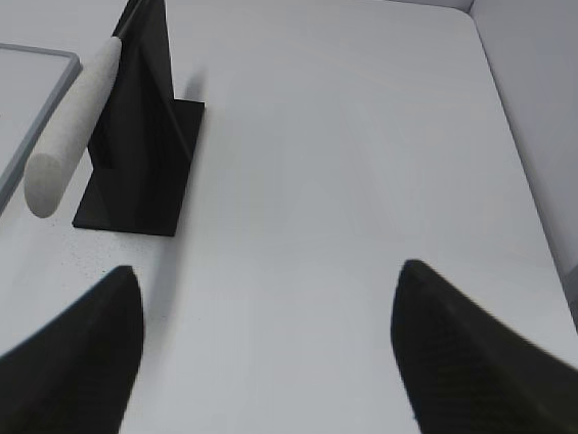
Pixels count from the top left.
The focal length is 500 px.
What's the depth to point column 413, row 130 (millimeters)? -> 502
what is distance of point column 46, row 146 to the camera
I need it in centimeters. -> 24.0
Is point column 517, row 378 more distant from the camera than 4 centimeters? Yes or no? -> yes
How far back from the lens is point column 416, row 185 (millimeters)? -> 458
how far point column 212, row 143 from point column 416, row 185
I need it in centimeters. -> 19.1
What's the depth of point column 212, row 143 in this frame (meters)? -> 0.464
